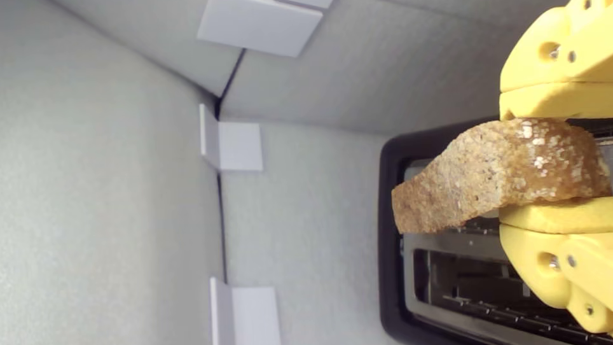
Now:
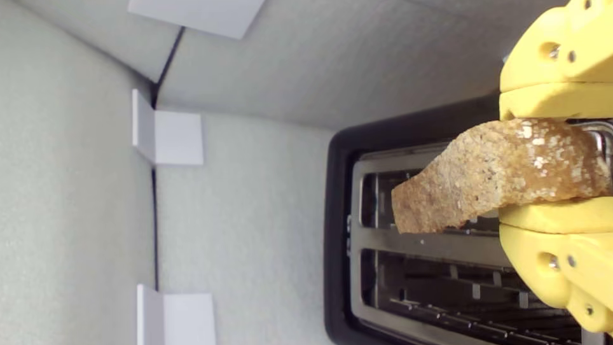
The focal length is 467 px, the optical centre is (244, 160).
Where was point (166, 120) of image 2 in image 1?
[229, 130]
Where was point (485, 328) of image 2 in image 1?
[531, 321]
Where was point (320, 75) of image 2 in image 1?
[371, 85]
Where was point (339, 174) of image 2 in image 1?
[391, 178]
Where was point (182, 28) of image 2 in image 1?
[244, 49]
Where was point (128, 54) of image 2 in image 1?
[196, 74]
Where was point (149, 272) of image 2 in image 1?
[219, 267]
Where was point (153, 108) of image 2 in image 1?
[217, 120]
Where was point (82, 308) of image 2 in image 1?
[167, 296]
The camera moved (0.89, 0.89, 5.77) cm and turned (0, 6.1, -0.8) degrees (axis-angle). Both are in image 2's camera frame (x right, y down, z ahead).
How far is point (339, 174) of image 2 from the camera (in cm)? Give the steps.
Match in image 1: (391, 178)
Lens distortion: small
Without the rotation = (391, 178) rotated by (0, -6.1, 0.8) degrees = (338, 179)
Parallax in y = 179 - 174 = 5 px, too small to triangulate
Depth by eye: about 53.0 cm
